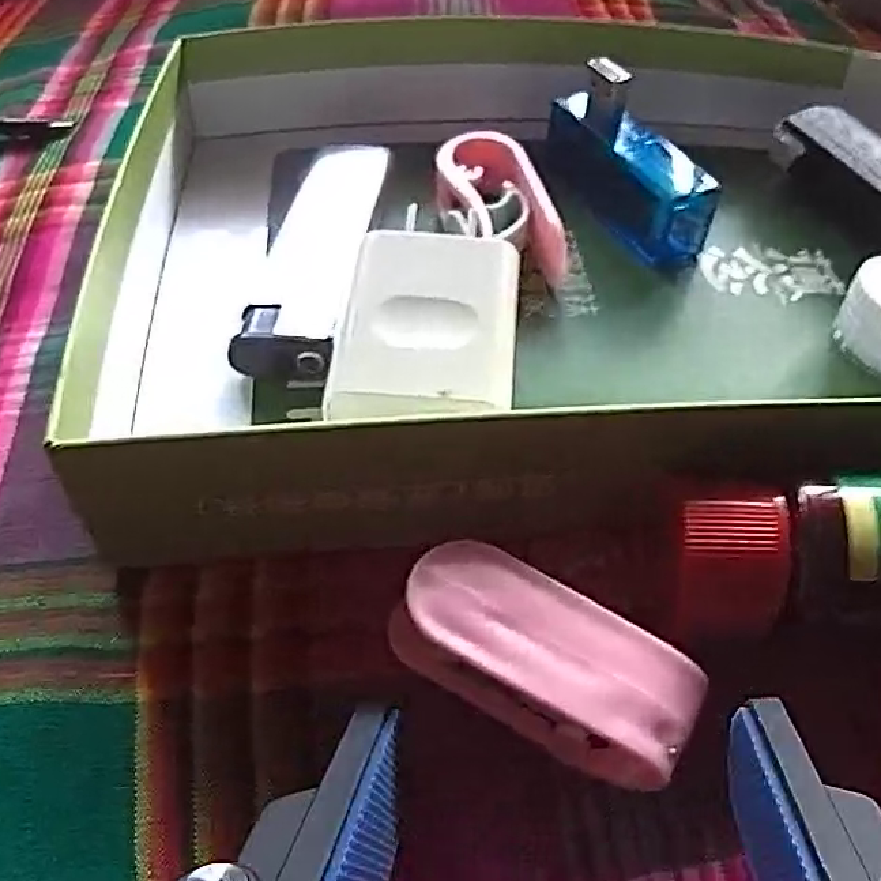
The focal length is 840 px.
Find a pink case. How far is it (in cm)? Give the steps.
Position in the image: (531, 651)
Endpoints: (407, 583), (686, 743)
Apparent size = sqrt((686 - 407)**2 + (743 - 583)**2) = 322 px
Physical size ~ 4.6 cm
Depth = focal length * physical size / apparent size = 840 * 4.6 / 322 = 12.0 cm
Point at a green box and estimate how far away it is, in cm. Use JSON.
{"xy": [159, 448], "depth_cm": 11.1}
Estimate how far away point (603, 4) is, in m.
0.295
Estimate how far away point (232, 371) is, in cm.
16.4
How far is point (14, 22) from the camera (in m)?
0.267
